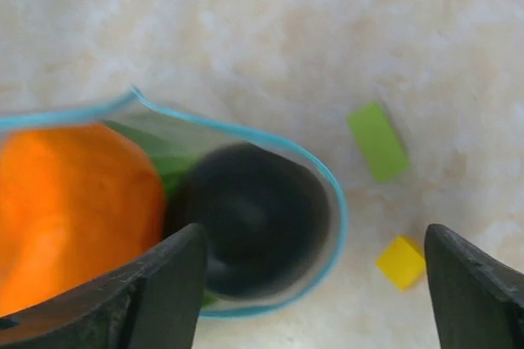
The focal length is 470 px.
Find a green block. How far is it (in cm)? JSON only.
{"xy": [371, 126], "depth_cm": 32.5}
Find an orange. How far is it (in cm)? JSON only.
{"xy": [74, 202], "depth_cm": 16.6}
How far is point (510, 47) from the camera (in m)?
0.31
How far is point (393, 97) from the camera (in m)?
0.34
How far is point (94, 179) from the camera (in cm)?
17.3
